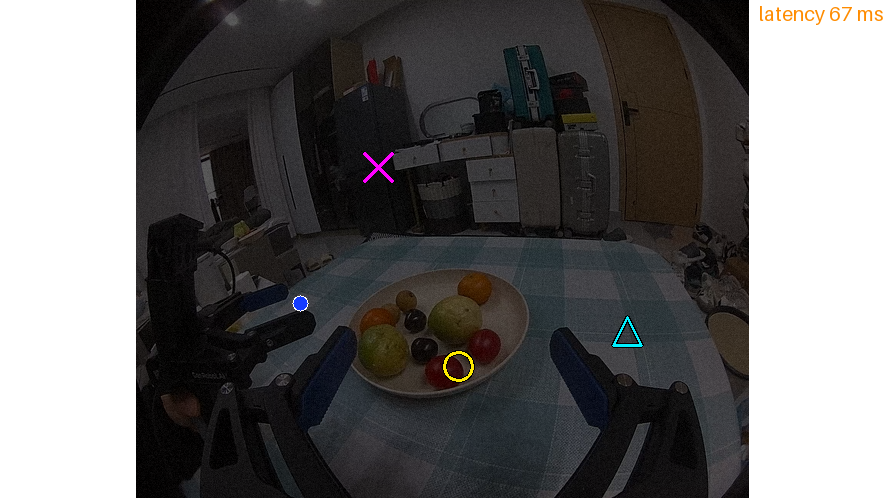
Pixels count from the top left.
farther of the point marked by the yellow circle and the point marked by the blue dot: point marked by the blue dot
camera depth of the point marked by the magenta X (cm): 182.8
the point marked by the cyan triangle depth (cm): 19.3
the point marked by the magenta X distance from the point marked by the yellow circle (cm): 200.0
